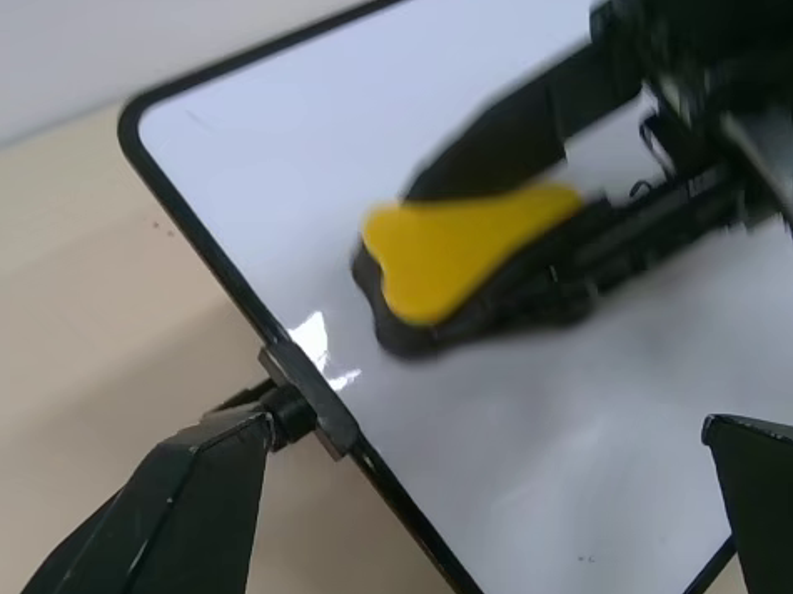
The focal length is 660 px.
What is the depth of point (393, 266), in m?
0.156
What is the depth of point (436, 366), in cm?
16.6
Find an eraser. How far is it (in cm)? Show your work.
Pixel: (463, 259)
Edge pixels: (359, 286), (550, 263)
Span in pixels = sqrt((550 - 359)^2 + (286 - 263)^2) = 192 px
Real span: about 4.6 cm
Distance from the camera = focal length * real span / span in pixels = 660 * 4.6 / 192 = 15.8 cm
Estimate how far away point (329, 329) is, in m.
0.159
